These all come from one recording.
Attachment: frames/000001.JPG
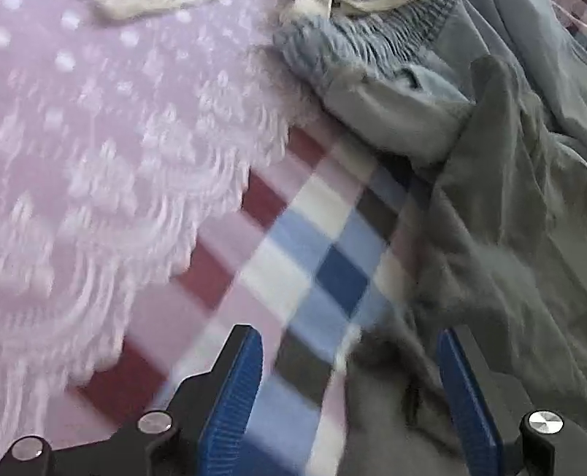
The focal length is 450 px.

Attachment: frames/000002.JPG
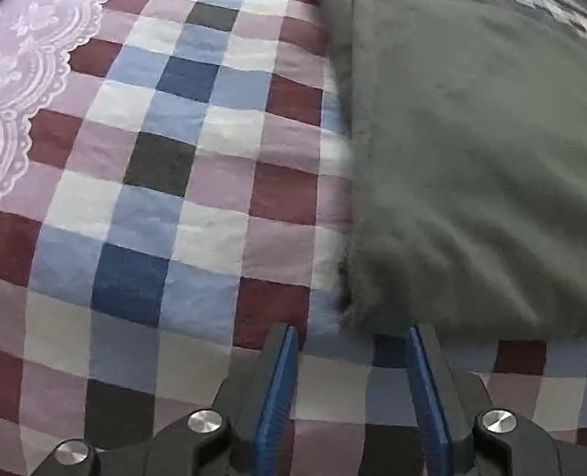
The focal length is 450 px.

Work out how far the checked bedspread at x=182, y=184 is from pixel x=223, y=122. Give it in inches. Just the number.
1.3

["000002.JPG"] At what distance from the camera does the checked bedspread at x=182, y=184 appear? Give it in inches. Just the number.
6.4

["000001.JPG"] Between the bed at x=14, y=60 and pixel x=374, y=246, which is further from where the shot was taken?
pixel x=374, y=246

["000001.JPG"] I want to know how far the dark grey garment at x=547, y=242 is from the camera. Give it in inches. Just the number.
10.7

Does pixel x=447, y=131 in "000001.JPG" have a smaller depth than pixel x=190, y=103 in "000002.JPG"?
no

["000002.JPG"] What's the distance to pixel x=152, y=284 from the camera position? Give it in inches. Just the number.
5.8

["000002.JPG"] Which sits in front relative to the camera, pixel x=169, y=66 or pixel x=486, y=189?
pixel x=486, y=189

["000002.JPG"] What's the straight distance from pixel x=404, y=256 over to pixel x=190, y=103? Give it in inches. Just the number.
4.3

